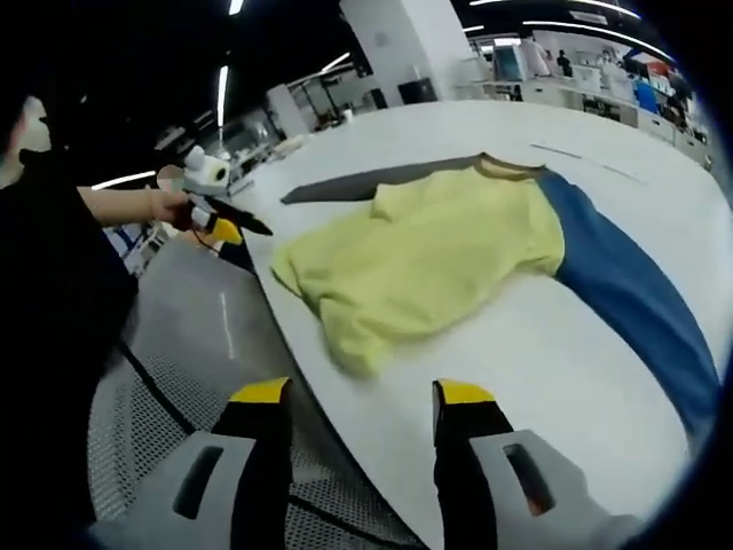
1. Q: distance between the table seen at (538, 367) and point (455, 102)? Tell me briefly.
Roughly 123.9cm in a straight line.
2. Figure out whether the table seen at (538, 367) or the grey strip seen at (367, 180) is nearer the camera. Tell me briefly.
Going with the table.
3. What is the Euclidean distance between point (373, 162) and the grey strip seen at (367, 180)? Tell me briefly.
That's roughly 11.6cm.
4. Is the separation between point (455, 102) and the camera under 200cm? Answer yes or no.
Yes.
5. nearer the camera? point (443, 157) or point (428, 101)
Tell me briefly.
Point (443, 157) is in front.
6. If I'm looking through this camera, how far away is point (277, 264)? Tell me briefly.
35.2cm or so.
